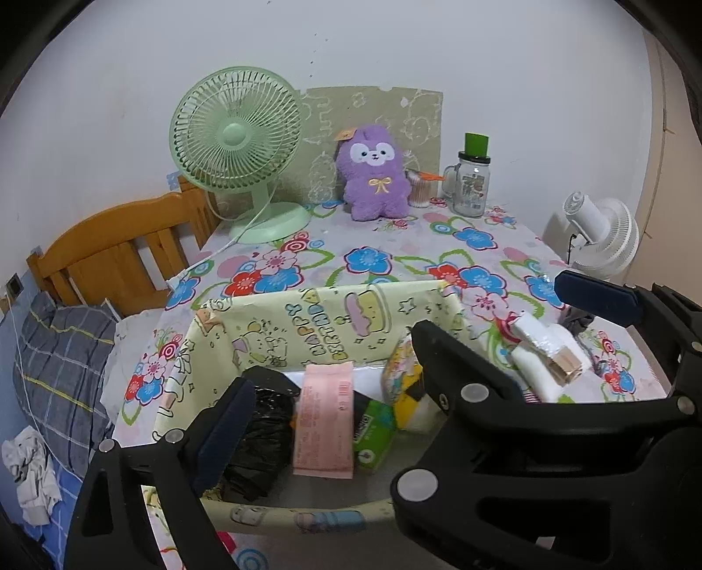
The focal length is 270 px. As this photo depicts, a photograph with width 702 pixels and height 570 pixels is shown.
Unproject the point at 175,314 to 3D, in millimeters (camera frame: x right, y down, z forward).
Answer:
(-259, 11, 331)

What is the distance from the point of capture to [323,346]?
21.9 centimetres

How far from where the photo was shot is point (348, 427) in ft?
0.558

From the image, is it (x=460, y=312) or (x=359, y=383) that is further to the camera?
(x=359, y=383)

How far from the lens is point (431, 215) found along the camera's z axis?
536 millimetres

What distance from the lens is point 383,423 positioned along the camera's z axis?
0.178 meters

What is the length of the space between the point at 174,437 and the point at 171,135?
0.430 meters

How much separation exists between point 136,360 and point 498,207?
873 millimetres

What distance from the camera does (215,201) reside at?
56.3 cm

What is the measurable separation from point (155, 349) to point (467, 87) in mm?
808

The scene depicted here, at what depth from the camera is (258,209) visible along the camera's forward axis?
0.484 m

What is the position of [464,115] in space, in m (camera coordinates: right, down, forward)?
(0.272, -0.467, 0.496)

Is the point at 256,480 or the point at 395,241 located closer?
the point at 256,480

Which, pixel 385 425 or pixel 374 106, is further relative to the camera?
pixel 374 106

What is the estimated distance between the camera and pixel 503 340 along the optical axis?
272mm

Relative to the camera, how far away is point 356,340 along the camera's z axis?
21.8 cm

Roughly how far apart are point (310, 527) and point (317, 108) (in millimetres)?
654

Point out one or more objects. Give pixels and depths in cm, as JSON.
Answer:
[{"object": "crumpled black bag", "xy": [259, 439], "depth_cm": 16.8}, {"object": "green packet", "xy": [373, 434], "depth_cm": 17.2}, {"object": "yellow cartoon-print box", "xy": [307, 316], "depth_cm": 20.0}, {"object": "pink packet", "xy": [325, 421], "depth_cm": 17.3}]
